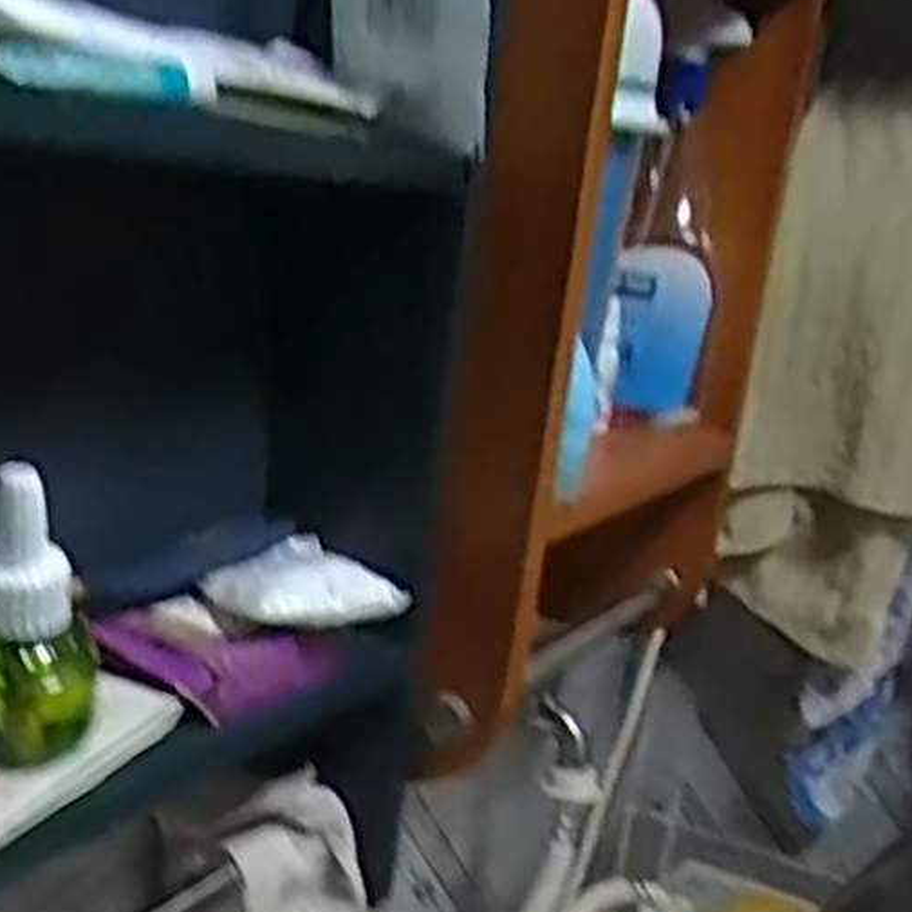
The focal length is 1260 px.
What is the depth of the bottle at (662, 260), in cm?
70.1
